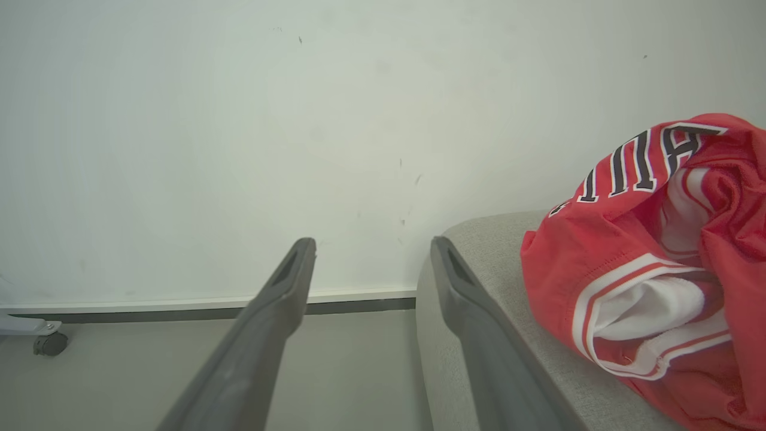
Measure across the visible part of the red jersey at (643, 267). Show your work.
Actual size ≈ 18.3 cm
Opposite edges: (643, 131), (643, 397)
Size in pixels = 397 - 131 = 266 px
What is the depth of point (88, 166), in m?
0.533
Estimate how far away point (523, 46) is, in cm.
44.1
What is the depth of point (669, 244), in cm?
21.3
